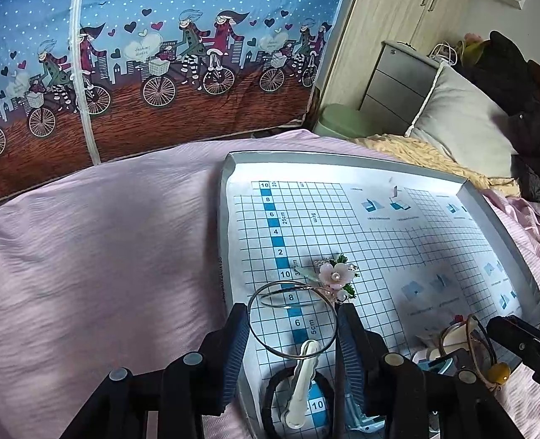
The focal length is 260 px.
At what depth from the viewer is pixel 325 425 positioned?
0.12 metres

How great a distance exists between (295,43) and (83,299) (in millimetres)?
838

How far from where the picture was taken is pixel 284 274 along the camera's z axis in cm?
18.7

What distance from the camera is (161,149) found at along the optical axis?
74.9 centimetres

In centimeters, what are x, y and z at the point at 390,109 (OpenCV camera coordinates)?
(47.1, -45.9, 88.8)

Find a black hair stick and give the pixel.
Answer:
(335,423)

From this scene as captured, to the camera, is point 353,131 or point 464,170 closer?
point 464,170

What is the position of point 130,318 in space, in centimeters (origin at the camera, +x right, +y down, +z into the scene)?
(-9.3, 6.2, 14.2)

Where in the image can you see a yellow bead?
(497, 370)

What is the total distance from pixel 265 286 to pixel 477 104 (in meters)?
0.76

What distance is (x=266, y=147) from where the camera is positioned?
1.002 ft

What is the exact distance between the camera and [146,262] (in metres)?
0.17

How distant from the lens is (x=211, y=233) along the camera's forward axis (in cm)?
19.6

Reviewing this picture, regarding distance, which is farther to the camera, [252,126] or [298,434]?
[252,126]

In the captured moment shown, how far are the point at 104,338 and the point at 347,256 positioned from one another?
0.20m

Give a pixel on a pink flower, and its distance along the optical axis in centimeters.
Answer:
[335, 274], 17.7 centimeters

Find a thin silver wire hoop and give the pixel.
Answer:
(261, 345)

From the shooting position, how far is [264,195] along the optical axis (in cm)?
24.1

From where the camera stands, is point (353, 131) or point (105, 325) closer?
point (105, 325)

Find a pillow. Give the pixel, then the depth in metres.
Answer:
(457, 117), 0.505 metres

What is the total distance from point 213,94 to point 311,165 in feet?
1.91

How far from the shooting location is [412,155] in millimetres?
485

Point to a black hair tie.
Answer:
(273,419)
